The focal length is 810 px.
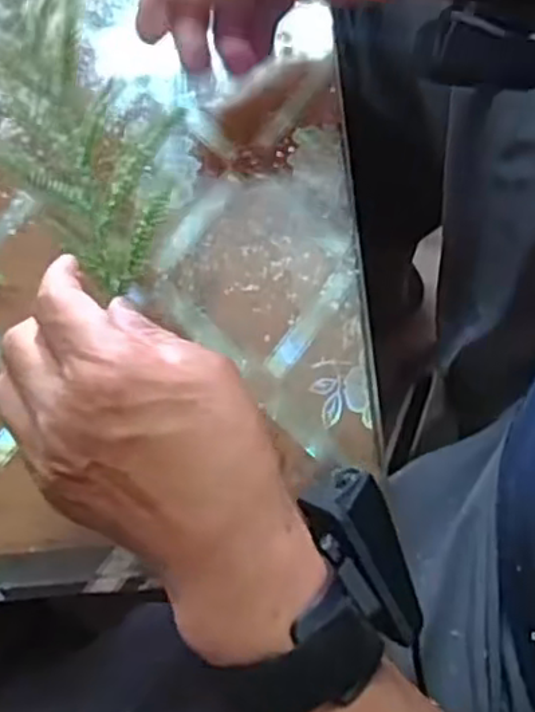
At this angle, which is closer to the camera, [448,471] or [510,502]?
[510,502]

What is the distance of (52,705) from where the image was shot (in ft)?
1.737

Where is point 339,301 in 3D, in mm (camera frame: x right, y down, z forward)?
(38, -30, 422)

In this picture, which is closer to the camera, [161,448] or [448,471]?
[161,448]

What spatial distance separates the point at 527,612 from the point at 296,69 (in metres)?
0.319

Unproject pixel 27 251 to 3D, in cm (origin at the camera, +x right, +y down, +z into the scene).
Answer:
(-12.9, -5.7, 43.5)

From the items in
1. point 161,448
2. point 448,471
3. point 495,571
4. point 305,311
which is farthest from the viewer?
point 448,471

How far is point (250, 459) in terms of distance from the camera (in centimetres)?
30.5

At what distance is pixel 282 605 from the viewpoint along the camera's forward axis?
12.03 inches

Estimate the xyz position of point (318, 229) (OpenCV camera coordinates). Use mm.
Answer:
(27, -68, 430)

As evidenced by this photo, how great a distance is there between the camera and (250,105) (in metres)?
0.448

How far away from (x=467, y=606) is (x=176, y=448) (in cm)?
26.5

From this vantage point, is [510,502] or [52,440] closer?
[52,440]

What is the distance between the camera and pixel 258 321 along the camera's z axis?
42.2cm

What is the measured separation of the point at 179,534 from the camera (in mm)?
303

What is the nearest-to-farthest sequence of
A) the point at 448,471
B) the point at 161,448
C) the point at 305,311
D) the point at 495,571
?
the point at 161,448 → the point at 305,311 → the point at 495,571 → the point at 448,471

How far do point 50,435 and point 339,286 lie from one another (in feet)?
0.588

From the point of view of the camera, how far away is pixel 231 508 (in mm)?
303

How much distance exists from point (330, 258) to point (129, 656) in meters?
0.302

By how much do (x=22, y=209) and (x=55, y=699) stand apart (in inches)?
11.91

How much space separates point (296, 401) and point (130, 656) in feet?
0.805

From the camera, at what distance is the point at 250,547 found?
30.4cm

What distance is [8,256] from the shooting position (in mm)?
435
